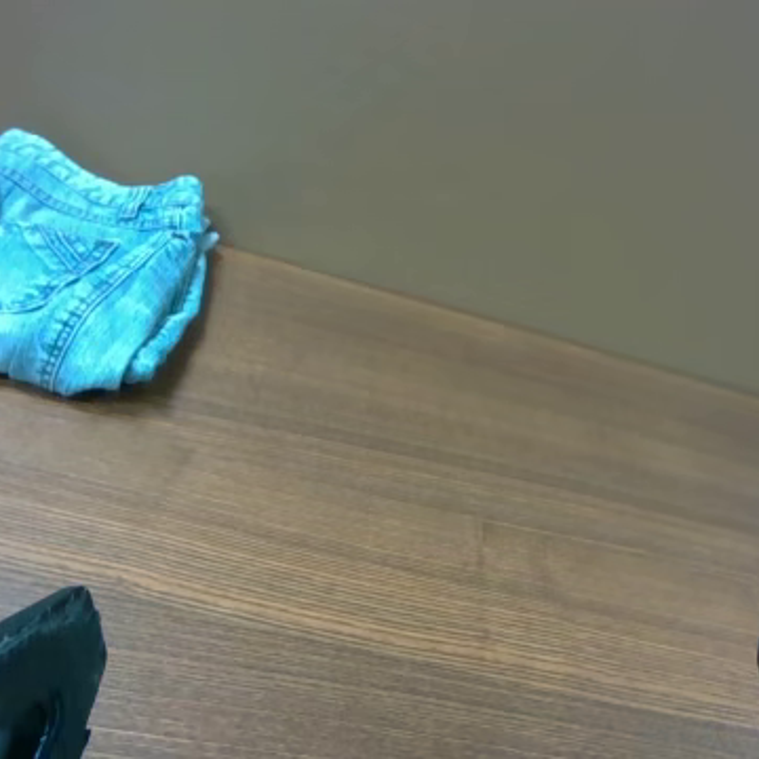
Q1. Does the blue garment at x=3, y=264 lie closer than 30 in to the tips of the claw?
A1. yep

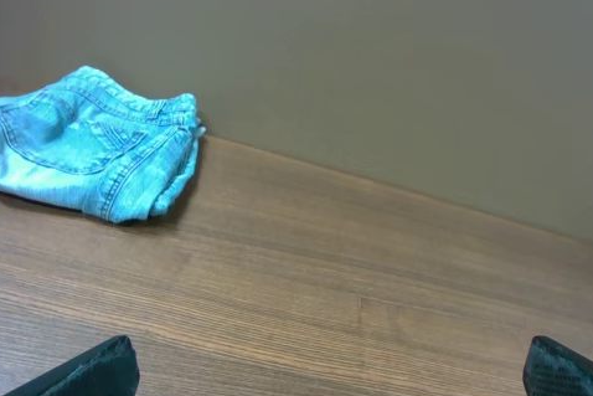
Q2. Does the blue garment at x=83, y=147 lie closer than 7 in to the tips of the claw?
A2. nope

